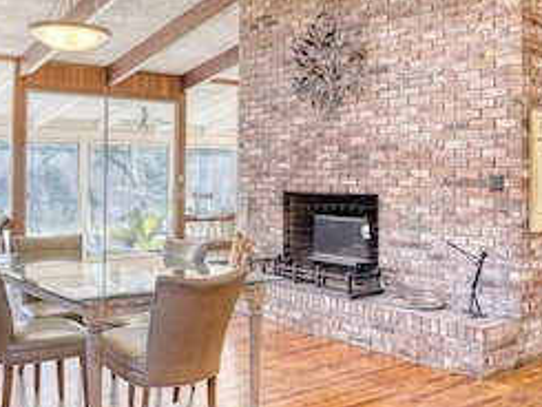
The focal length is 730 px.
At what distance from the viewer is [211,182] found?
12.5 meters

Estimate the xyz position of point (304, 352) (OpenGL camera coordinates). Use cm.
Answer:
(25, -104, -519)

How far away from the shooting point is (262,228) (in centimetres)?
688

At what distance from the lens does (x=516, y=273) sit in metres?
4.76

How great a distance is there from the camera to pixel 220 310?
10.8 ft

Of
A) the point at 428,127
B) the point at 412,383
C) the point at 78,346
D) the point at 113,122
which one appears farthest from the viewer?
the point at 113,122

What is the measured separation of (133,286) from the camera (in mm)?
3510

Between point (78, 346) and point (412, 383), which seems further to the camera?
point (412, 383)

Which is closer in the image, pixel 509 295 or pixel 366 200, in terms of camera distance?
pixel 509 295

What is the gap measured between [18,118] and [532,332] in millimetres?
7640

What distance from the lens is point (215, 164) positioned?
497 inches

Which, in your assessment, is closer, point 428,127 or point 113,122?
point 428,127

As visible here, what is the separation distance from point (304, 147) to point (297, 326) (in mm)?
1553

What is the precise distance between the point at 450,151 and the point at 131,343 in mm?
2726

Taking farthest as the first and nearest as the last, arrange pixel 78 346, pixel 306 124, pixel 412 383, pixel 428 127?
pixel 306 124
pixel 428 127
pixel 412 383
pixel 78 346

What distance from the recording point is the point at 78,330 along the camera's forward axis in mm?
3818

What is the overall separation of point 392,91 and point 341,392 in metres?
2.38

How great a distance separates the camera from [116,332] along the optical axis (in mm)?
3652

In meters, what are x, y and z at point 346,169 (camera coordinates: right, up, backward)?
(0.63, 0.29, -5.97)

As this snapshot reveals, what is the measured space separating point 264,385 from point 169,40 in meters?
5.95

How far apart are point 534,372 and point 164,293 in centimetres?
269

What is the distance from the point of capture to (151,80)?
11225 millimetres

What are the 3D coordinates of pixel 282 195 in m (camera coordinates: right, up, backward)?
(0.12, 0.08, -6.67)
